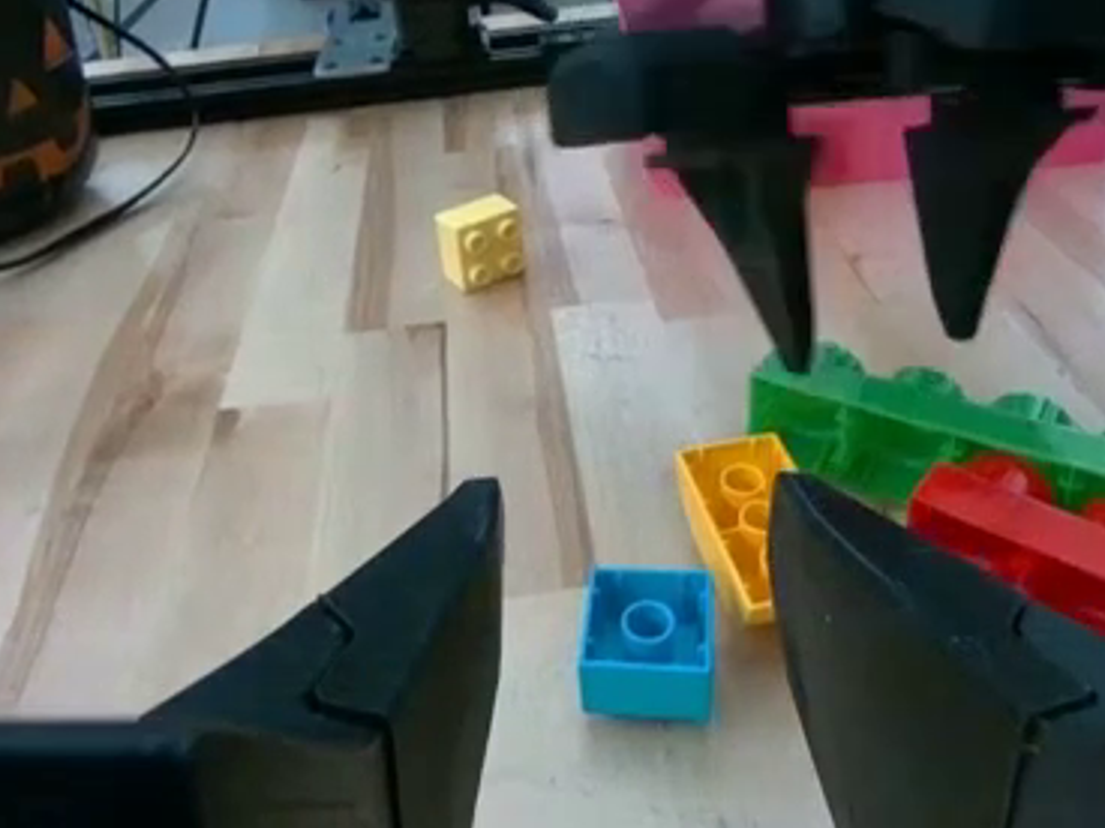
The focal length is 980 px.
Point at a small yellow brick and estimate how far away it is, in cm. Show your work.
Pixel: (481, 241)
Edges: (471, 202), (492, 286)
Size in pixels = √((492 - 471)² + (286 - 202)²) = 87 px
True size ≈ 3.8 cm
Distance from the camera = focal length × true size / size in pixels = 980 × 3.8 / 87 = 42.8 cm
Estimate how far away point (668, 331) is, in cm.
38.8
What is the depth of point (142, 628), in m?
0.281
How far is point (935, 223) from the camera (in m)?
0.319
